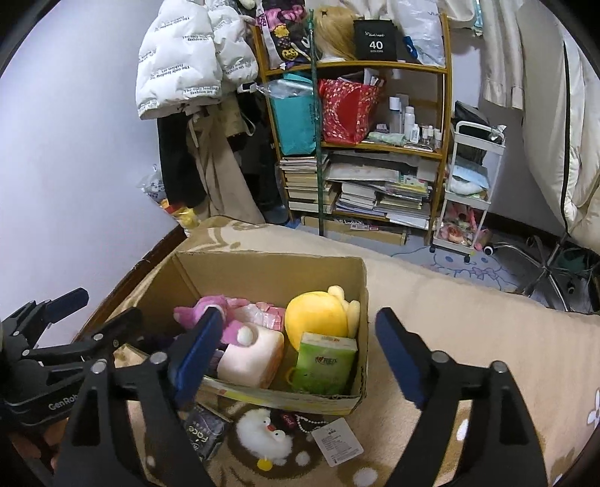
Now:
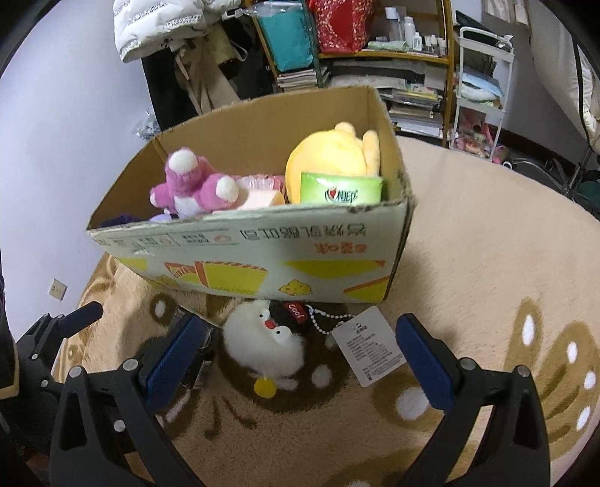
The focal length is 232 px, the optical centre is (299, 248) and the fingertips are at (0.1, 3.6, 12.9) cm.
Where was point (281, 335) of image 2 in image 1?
[279, 436]
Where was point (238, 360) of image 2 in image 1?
[248, 448]
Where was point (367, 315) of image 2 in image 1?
[337, 423]
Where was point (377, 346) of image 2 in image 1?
[341, 443]
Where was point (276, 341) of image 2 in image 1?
[275, 439]
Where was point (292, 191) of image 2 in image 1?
[290, 332]
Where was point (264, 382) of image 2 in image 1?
[265, 461]
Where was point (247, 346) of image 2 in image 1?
[255, 441]
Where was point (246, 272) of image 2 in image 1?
[258, 399]
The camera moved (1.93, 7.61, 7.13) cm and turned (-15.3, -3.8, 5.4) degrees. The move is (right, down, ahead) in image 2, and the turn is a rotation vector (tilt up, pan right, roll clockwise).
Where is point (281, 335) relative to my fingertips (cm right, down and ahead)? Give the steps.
In image 1: (279, 436)
Lens distortion: significant, but it mostly cancels in the depth
With the camera's turn undone = (279, 436) rotated by (15.3, 3.8, -5.4) degrees = (309, 350)
Shift in x = 309 − 281 = 28 px
Pixels from centre = 309 − 299 = 10 px
Depth = (focal length × move right − pixels from centre × move ahead) ÷ shift = (232 × 1.93 − 10 × 7.13) ÷ 28 = (447.76 − 71.3) ÷ 28 = 376.46 ÷ 28 = 13.4 cm
Right of the camera ≈ -1.1 cm
Down from the camera ≈ 5.3 cm
Offset = (right, down, depth) − fingertips = (-1.1, 5.3, 13.4) − (0.1, 3.6, 12.9) = (-1.2, 1.7, 0.5) cm
Between the fingers? maybe
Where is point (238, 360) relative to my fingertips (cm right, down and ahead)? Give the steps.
In image 1: (248, 448)
Lens distortion: too large to triangulate
Estimated depth ≈ 13.8 cm
Right of the camera ≈ -4.1 cm
Down from the camera ≈ 7.5 cm
Offset = (right, down, depth) − fingertips = (-4.1, 7.5, 13.8) − (0.1, 3.6, 12.9) = (-4.2, 3.9, 0.9) cm
Between the fingers? no
